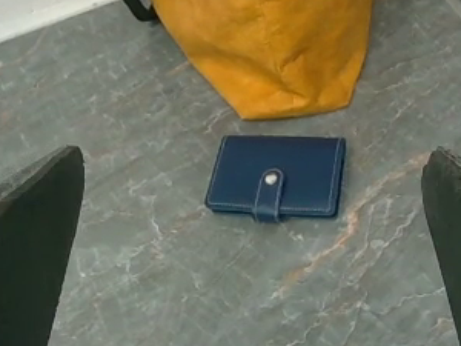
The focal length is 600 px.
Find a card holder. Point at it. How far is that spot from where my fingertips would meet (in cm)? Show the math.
Where the fingertips would meet: at (249, 161), depth ≈ 14.9 cm
Card holder: at (269, 179), depth ≈ 48.0 cm
Ahead = object depth - fingertip depth = 48.0 - 14.9 = 33.1 cm
Right of the fingertips ≈ 1.1 cm
Down from the fingertips ≈ 5.3 cm
Distance = sqrt(ahead^2 + right^2 + down^2) = sqrt(33.1^2 + 1.1^2 + 5.3^2) = 33.5 cm
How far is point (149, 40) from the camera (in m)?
0.674
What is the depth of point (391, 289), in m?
0.420
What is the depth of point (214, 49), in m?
0.569
